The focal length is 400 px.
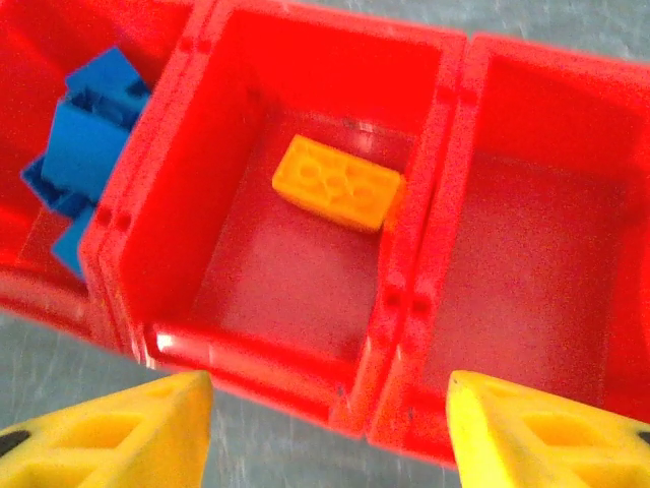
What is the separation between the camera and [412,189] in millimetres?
156

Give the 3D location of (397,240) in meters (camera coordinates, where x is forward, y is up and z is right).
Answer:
(0.150, 0.000, 0.026)

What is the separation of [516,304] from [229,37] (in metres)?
0.200

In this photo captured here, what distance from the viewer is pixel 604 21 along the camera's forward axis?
0.861 feet

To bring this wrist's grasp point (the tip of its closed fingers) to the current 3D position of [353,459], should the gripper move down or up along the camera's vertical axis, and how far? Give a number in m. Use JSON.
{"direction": "down", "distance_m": 0.075}

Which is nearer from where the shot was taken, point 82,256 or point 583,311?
point 82,256

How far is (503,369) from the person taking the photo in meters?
0.204

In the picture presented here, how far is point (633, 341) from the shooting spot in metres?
0.182

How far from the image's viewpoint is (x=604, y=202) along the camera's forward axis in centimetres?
22.3

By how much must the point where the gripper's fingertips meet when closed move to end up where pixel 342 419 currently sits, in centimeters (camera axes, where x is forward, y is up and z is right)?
(7.7, -4.2, 0.5)

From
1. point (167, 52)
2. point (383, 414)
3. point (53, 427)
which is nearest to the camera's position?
point (53, 427)

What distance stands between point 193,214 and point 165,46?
4.22 inches

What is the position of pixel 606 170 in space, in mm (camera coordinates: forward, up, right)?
(213, 38, 150)

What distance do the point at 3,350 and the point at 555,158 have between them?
1.101ft

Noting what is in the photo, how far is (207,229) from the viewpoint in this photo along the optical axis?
0.719 feet

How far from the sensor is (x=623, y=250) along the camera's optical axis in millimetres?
209

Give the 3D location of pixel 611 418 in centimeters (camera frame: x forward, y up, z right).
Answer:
(6.8, -3.1, 4.9)

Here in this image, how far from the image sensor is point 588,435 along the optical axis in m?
0.066

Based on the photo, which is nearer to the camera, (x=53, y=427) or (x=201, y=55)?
(x=53, y=427)

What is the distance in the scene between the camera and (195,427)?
8.2 cm

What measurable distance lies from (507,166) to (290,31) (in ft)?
0.468

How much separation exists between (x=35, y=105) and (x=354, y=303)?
219 mm

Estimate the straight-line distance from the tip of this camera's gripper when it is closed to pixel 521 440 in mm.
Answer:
44

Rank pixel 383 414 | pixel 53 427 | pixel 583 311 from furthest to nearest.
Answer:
pixel 583 311
pixel 383 414
pixel 53 427

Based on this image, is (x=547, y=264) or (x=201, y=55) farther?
(x=547, y=264)

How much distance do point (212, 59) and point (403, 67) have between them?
90 millimetres

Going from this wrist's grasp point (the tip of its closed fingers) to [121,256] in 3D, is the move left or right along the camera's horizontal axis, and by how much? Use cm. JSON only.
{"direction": "left", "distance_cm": 8.3}
